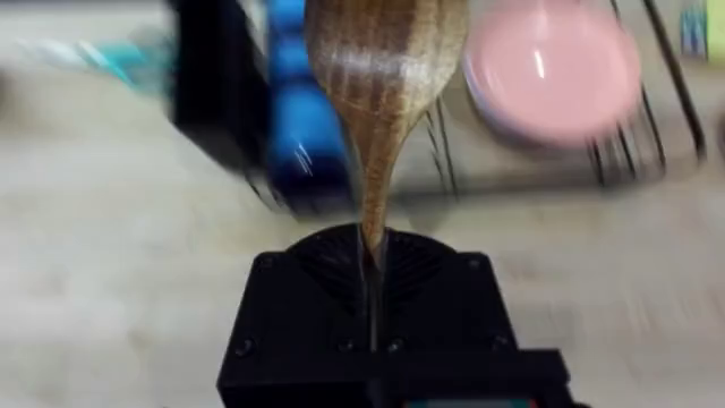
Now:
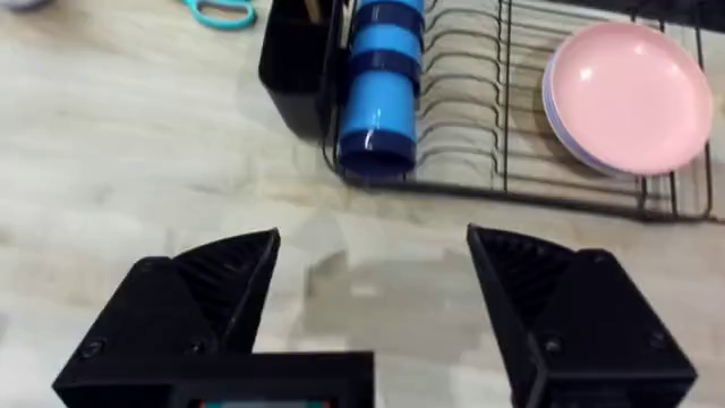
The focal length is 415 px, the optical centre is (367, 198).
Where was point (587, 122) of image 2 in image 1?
[520, 106]
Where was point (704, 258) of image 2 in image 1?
[677, 217]
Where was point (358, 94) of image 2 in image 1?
[281, 121]
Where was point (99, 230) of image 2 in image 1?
[56, 306]
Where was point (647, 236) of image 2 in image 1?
[612, 205]
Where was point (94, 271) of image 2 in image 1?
[54, 348]
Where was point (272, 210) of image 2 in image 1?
[225, 253]
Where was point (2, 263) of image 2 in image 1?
out of view
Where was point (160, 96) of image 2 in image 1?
[105, 166]
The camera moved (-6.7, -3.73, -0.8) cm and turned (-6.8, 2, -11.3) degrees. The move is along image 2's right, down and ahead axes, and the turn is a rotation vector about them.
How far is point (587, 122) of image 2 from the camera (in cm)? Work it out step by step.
Match in image 1: (520, 106)
Lens distortion: small
With the camera's turn undone = (520, 106) rotated by (6.8, -2, 11.3) degrees = (528, 86)
Shift in x = 528 − 587 = -59 px
Pixels from centre = 528 − 367 = 161 px
Depth = (focal length × move right − pixels from centre × move ahead) ÷ shift = (415 × (-6.7) − 161 × (-0.8)) ÷ (-59) = (-2780.5 − (-128.8)) ÷ (-59) = -2651.7 ÷ (-59) = 44.9 cm
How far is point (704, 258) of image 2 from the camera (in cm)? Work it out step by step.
Match in image 1: (677, 217)
Lens distortion: small
With the camera's turn undone = (677, 217) rotated by (6.8, -2, 11.3) degrees = (648, 225)
Shift in x = 648 − 704 = -56 px
Pixels from centre = 648 − 367 = 281 px
Depth = (focal length × move right − pixels from centre × move ahead) ÷ shift = (415 × (-6.7) − 281 × (-0.8)) ÷ (-56) = (-2780.5 − (-224.8)) ÷ (-56) = -2555.7 ÷ (-56) = 45.6 cm
